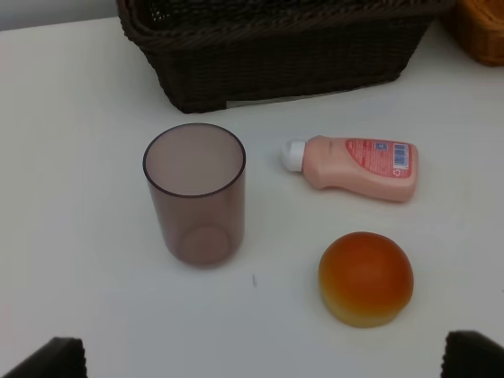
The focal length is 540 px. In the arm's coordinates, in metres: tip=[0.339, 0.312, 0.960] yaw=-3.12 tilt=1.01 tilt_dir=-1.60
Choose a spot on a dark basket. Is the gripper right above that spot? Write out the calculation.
Dark basket: at (279, 54)
Spot straight below the gripper: below the image
Offset right in the image ~ 0.041 m
Offset up in the image ~ 0.346 m
Image right, in the arm's axes = (cos(yaw), sin(yaw)) = (cos(-3.12), sin(-3.12)) = (-1.000, -0.022)
Image up, in the arm's axes = (-sin(yaw), cos(yaw)) = (0.022, -1.000)
Move = offset right * image right + offset up * image up = 0.041 * (-1.000, -0.022) + 0.346 * (0.022, -1.000) = (-0.033, -0.347) m
Goal = tip + move = (0.339, 0.312) + (-0.033, -0.347) = (0.306, -0.035) m
Length of the move = sqrt((-0.033)**2 + (-0.347)**2) = 0.349 m
Lined up (within 0.02 m)? 0.349 >= 0.02, so no
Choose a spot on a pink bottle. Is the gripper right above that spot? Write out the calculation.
Pink bottle: at (360, 167)
Spot straight below the gripper: below the image
Offset right in the image ~ 0.107 m
Offset up in the image ~ 0.243 m
Image right, in the arm's axes = (cos(yaw), sin(yaw)) = (cos(-3.12), sin(-3.12)) = (-1.000, -0.022)
Image up, in the arm's axes = (-sin(yaw), cos(yaw)) = (0.022, -1.000)
Move = offset right * image right + offset up * image up = 0.107 * (-1.000, -0.022) + 0.243 * (0.022, -1.000) = (-0.102, -0.245) m
Goal = tip + move = (0.339, 0.312) + (-0.102, -0.245) = (0.237, 0.067) m
Length of the move = sqrt((-0.102)**2 + (-0.245)**2) = 0.265 m
Lined up (within 0.02 m)? 0.265 >= 0.02, so no
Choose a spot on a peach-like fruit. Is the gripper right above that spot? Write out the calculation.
Peach-like fruit: at (366, 278)
Spot straight below the gripper: below the image
Offset right in the image ~ 0.093 m
Offset up in the image ~ 0.132 m
Image right, in the arm's axes = (cos(yaw), sin(yaw)) = (cos(-3.12), sin(-3.12)) = (-1.000, -0.022)
Image up, in the arm's axes = (-sin(yaw), cos(yaw)) = (0.022, -1.000)
Move = offset right * image right + offset up * image up = 0.093 * (-1.000, -0.022) + 0.132 * (0.022, -1.000) = (-0.090, -0.134) m
Goal = tip + move = (0.339, 0.312) + (-0.090, -0.134) = (0.249, 0.178) m
Length of the move = sqrt((-0.090)**2 + (-0.134)**2) = 0.161 m
Lined up (within 0.02 m)? 0.161 >= 0.02, so no
